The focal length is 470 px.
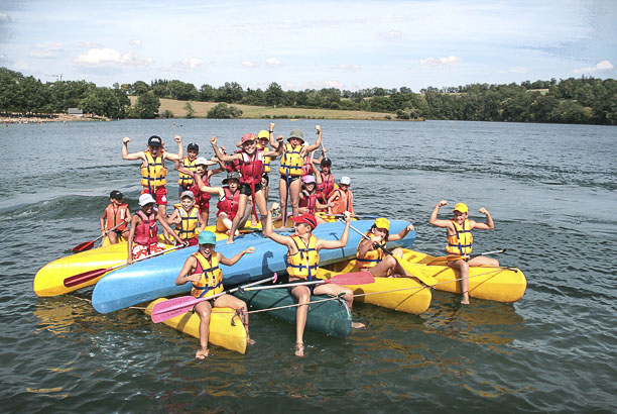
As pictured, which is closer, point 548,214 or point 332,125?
point 548,214

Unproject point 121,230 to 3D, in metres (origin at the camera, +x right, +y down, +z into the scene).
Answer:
(-3.93, 0.50, 9.97)

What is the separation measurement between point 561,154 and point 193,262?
3668 centimetres

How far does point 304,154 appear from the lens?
956 centimetres

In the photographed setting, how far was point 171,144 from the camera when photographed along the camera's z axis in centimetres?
4366

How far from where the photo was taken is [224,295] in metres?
6.87

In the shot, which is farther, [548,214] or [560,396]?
[548,214]

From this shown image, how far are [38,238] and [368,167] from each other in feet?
64.8

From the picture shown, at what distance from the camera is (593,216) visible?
1605 centimetres

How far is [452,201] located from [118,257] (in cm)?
1373

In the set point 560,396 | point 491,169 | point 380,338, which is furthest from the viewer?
point 491,169

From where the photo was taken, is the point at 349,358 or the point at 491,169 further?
the point at 491,169

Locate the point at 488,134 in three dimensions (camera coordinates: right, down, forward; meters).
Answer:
(23.25, -9.31, 61.28)

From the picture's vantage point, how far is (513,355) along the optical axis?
22.8 feet

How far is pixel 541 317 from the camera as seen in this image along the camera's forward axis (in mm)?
8234

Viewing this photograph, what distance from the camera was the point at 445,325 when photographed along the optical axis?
7.82 m

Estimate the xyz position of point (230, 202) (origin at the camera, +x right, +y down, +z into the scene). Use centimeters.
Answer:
(-153, -9, 929)

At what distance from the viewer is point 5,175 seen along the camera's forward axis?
2339cm

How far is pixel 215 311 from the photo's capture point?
22.0 ft

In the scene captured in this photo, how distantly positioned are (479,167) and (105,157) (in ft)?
81.0

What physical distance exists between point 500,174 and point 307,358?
73.6 ft

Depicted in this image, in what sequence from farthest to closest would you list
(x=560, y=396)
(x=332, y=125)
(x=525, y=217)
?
(x=332, y=125), (x=525, y=217), (x=560, y=396)

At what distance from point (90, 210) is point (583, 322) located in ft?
48.5
